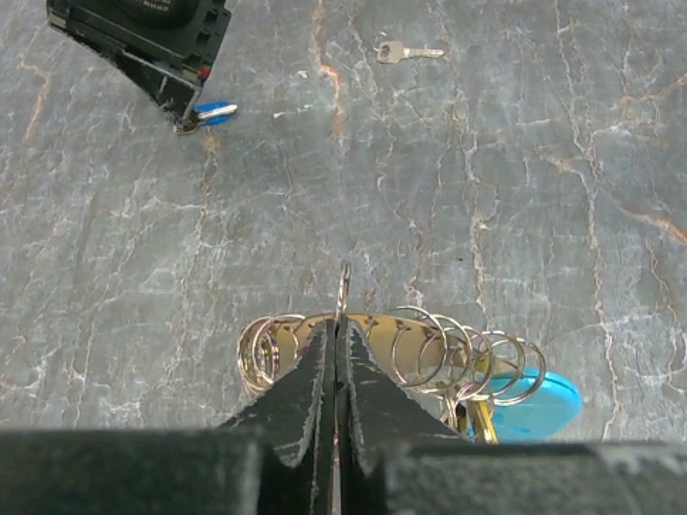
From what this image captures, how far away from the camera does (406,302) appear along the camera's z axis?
0.338 meters

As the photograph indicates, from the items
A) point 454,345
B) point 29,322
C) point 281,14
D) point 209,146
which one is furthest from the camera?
point 281,14

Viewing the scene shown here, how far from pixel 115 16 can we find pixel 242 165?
12.9 centimetres

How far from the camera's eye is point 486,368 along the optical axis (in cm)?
16.0

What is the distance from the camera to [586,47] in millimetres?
426

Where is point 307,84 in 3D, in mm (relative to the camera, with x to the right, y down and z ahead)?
(-29, -139, 450)

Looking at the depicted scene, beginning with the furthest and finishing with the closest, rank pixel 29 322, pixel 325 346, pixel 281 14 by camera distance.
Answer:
pixel 281 14 > pixel 29 322 > pixel 325 346

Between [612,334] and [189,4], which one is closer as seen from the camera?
[612,334]

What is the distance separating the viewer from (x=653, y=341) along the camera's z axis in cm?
30.5

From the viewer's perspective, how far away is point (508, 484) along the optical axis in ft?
0.104

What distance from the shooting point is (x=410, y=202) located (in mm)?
377

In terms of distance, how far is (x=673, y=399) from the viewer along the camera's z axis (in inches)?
11.34

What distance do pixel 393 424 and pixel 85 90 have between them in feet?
1.642

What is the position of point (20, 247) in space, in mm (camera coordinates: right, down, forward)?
(-238, -7, 407)

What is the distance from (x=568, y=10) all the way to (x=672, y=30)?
0.079 m

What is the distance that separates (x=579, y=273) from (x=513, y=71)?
6.99 inches

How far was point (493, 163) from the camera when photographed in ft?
1.257

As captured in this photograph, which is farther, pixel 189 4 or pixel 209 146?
pixel 209 146

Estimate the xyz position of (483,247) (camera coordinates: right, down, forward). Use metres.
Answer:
(0.088, -0.006, 0.350)

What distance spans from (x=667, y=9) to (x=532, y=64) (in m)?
0.120

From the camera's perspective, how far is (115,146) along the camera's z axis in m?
0.446

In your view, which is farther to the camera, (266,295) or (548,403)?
(266,295)

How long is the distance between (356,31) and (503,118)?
0.156 meters
